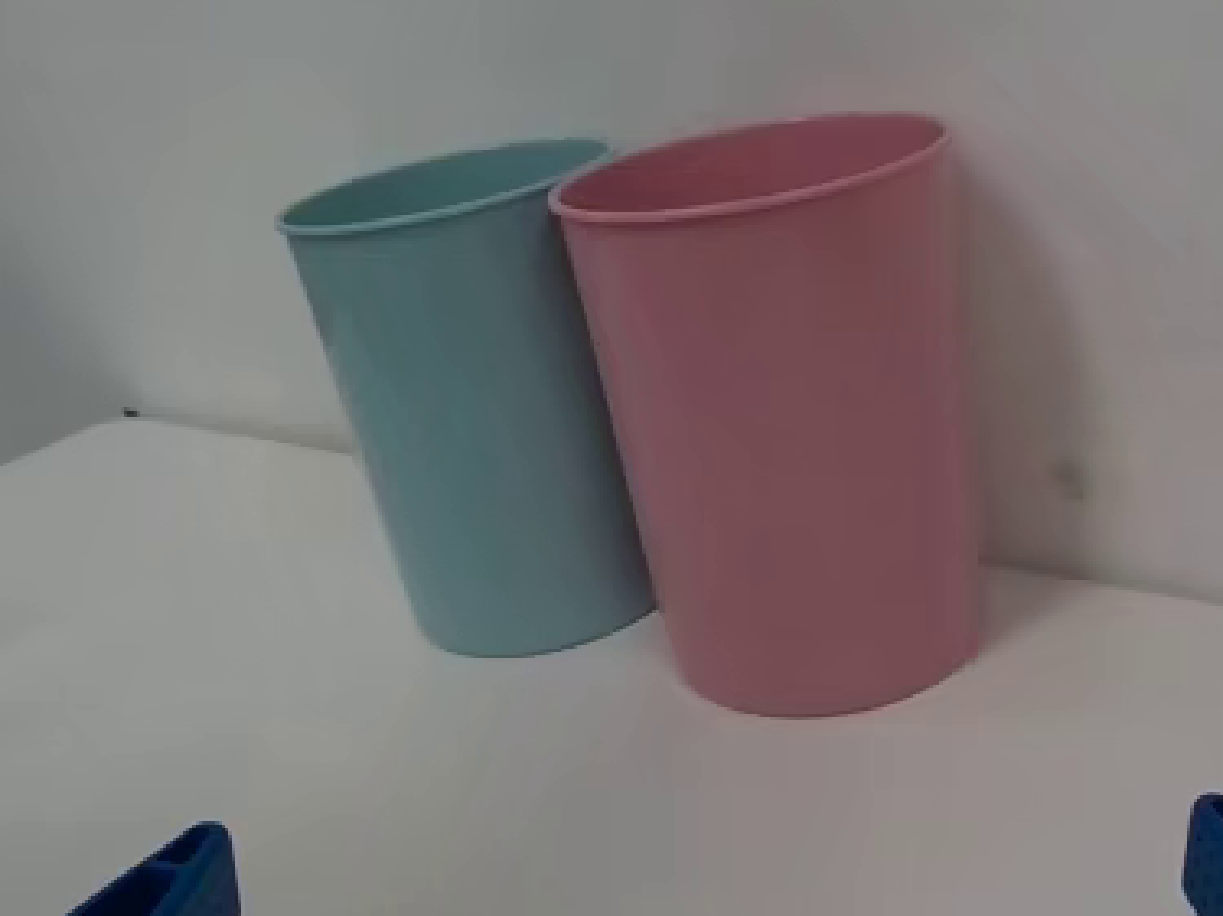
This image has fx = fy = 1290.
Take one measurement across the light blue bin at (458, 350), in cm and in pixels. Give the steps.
Physical size ≈ 26.7 cm
Edge pixels: (437, 157), (528, 655)
Apparent size = √((528 - 437)² + (655 - 157)²) = 506 px
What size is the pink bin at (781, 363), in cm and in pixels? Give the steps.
Physical size ≈ 26.4 cm
Edge pixels: (739, 128), (891, 698)
Apparent size = √((891 - 739)² + (698 - 128)²) = 590 px
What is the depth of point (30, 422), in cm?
128.1
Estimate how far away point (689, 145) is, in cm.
58.5
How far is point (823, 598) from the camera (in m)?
0.514
